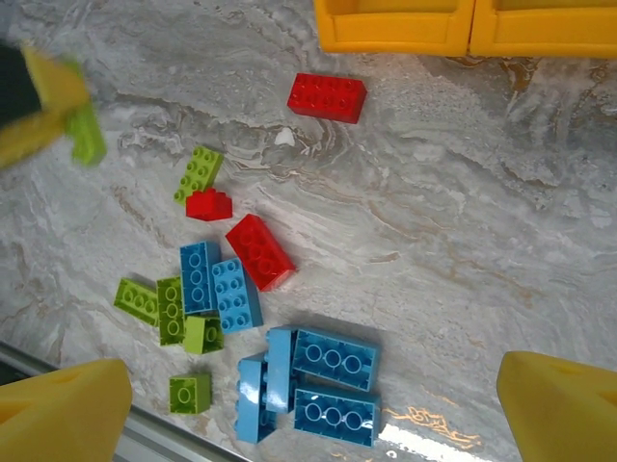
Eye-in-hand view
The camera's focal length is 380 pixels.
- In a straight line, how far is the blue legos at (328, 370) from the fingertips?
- The distance separating the blue legos at (328, 370) from the fingertips is 213 millimetres.
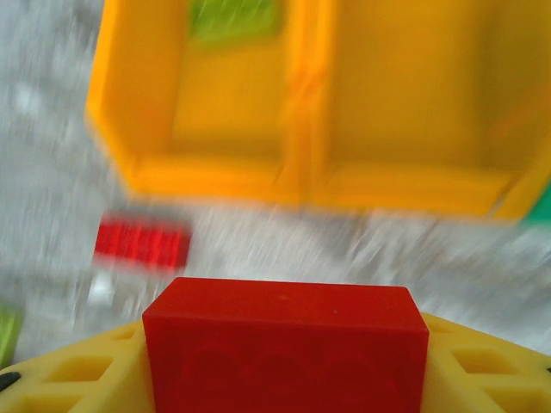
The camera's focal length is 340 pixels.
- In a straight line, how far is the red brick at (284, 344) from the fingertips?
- The distance separating the red brick at (284, 344) from the fingertips is 30 millimetres.
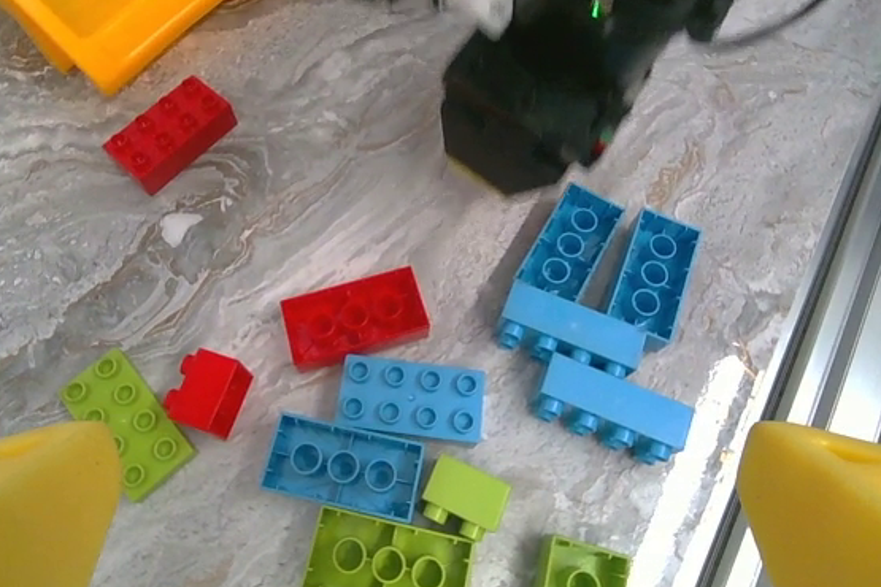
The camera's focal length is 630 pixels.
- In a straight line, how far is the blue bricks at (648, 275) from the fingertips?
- The distance separating the blue bricks at (648, 275) from the fingertips is 244 millimetres.
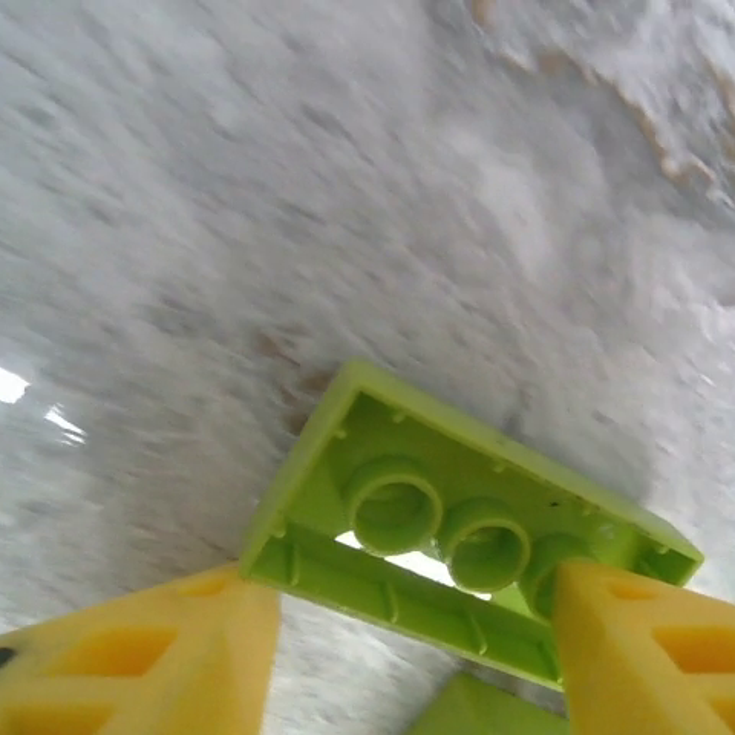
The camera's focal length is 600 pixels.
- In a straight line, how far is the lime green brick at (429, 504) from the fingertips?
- The distance separating the lime green brick at (429, 504) from the fingertips is 18 millimetres.
